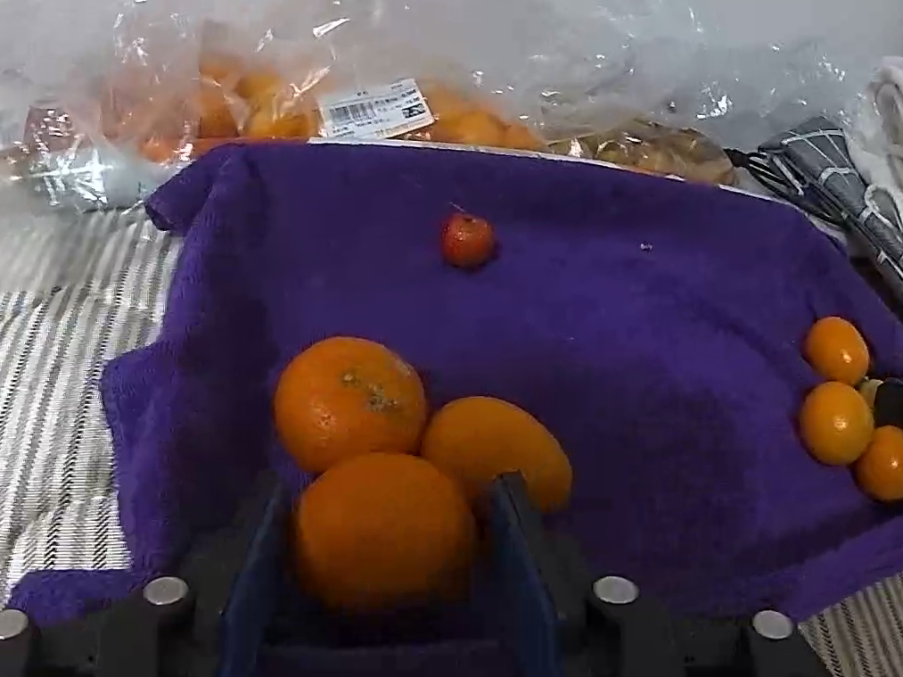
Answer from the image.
will need to grip the tiny red fruit near (470, 240), how wide is it
A rough figure will do. approximately 22 millimetres
Could you estimate how far the tiny red fruit near (470, 240) is from the camera? A rough figure will do. approximately 217 millimetres
how far between the purple towel near (644, 312) and the big orange near (346, 397)
A rough figure will do. approximately 149 millimetres
